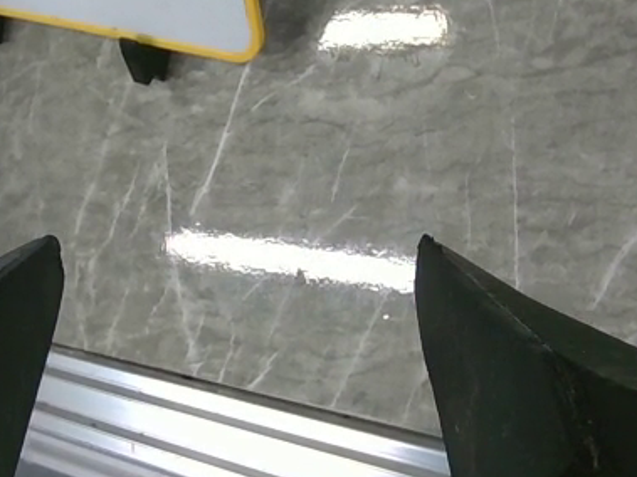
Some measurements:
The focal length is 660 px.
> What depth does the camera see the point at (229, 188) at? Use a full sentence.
The camera is separated from the point at (229, 188) by 15.5 inches.
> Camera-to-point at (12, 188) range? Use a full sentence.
The estimated depth of the point at (12, 188) from the camera is 18.3 inches.
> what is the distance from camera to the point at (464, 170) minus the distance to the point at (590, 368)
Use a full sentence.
With the point at (590, 368) set to zero depth, the point at (464, 170) sits at 10.2 inches.
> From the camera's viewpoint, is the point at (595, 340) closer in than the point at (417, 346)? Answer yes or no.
yes
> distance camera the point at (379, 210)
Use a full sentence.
From the lens, the point at (379, 210) is about 14.2 inches away.
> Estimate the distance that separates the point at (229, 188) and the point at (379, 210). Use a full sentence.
The real-world distance between the point at (229, 188) and the point at (379, 210) is approximately 3.7 inches.
